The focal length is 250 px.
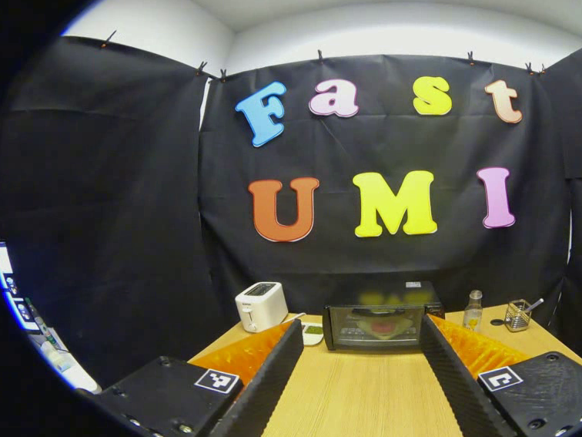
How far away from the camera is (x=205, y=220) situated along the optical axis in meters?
1.04

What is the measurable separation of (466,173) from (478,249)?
1.167 feet

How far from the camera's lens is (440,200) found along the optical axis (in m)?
0.81

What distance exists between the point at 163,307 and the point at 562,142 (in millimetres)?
1831

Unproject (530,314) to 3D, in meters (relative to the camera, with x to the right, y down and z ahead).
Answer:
(0.671, 0.344, 0.410)

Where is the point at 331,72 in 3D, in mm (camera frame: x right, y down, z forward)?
(135, -779, 968)

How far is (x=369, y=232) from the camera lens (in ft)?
2.96

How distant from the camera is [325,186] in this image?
96.5cm

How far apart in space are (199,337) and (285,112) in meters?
1.17

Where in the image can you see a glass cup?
(518,314)

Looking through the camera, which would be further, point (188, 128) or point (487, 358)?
point (188, 128)

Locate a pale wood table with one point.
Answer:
[366, 405]

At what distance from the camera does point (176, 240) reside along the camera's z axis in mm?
899

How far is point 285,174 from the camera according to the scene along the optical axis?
3.341 ft

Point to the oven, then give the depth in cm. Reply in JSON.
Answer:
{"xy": [382, 326], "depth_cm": 56.0}

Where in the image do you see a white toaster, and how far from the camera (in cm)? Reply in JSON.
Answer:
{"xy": [260, 305], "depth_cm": 74.8}

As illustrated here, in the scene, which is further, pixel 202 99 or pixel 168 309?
pixel 202 99

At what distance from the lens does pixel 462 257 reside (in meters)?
0.76

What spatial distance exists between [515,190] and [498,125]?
34.6 centimetres

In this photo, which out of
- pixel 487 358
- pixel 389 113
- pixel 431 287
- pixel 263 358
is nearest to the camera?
pixel 487 358

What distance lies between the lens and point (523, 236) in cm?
65.9

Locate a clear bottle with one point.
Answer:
(474, 310)
